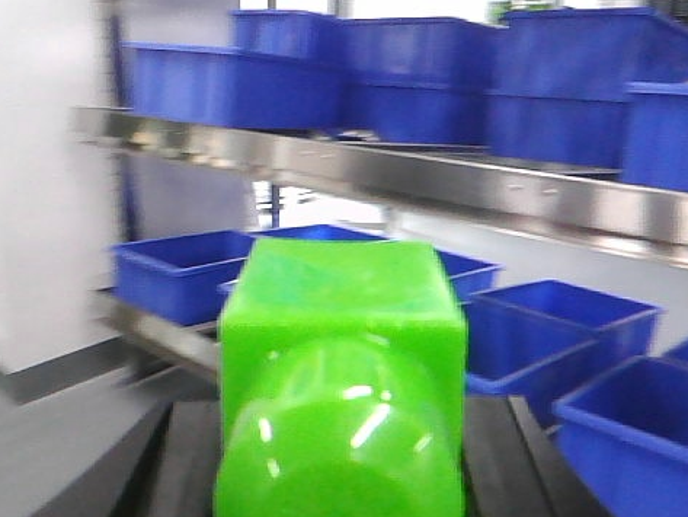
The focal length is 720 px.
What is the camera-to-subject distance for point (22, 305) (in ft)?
8.149

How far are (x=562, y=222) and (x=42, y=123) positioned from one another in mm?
1890

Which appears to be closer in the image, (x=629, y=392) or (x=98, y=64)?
(x=629, y=392)

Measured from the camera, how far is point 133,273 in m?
2.304

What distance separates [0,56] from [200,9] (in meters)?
0.719

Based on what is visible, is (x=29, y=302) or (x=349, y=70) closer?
(x=349, y=70)

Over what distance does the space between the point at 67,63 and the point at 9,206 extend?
507 mm

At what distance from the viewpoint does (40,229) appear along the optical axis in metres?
2.443

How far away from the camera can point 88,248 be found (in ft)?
8.414

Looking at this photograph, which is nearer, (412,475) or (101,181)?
(412,475)

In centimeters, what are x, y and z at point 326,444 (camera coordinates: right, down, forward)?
(-0.2, 2.1, 8.2)

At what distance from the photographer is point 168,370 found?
106.99 inches

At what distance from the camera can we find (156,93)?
1.730 metres

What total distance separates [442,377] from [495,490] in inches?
0.59

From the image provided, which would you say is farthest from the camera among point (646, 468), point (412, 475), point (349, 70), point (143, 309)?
point (143, 309)

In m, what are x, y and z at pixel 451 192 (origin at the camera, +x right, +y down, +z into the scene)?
(0.166, -0.101, 1.119)

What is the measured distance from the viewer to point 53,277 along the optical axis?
2518 mm

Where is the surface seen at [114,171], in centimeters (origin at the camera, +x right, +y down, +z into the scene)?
(-81.2, -30.8, 252.6)

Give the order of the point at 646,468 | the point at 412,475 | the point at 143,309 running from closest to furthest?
1. the point at 412,475
2. the point at 646,468
3. the point at 143,309

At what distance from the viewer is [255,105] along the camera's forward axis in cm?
156.7

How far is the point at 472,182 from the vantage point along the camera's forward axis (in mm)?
1096

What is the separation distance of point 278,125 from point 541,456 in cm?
157.6

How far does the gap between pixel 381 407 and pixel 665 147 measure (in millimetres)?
1026
